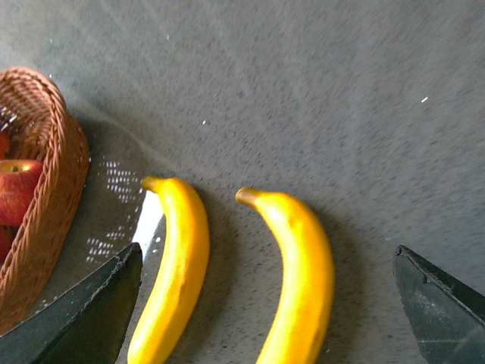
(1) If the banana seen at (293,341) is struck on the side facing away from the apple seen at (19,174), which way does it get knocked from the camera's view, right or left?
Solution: left
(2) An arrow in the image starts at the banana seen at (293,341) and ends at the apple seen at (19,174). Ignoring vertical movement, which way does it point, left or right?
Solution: left
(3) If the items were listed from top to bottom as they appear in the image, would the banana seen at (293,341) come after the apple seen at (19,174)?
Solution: yes
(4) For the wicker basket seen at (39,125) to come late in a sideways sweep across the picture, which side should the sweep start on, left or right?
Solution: right
